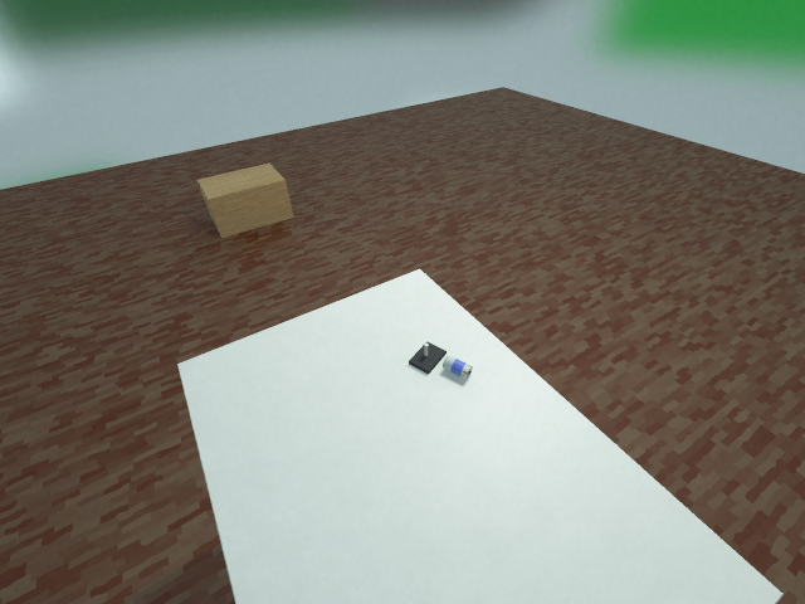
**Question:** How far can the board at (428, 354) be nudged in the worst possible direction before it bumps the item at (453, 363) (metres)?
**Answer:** 0.019

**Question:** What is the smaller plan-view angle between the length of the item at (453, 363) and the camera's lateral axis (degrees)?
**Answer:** 34

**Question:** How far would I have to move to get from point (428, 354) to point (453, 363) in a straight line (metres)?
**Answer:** 0.073

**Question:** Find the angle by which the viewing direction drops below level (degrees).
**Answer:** 41

